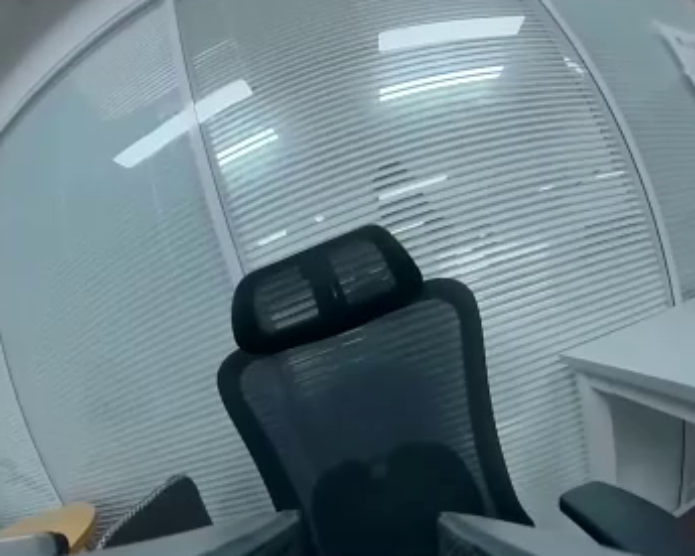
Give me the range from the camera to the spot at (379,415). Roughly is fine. 50 centimeters.
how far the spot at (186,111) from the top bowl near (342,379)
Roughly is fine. This photo doesn't show any top bowl.
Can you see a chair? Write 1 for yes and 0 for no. 1
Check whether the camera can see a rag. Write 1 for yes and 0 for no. 0
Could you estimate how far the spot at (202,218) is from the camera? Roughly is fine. 76 centimeters.
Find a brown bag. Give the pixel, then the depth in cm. No brown bag in view, so I can't say.
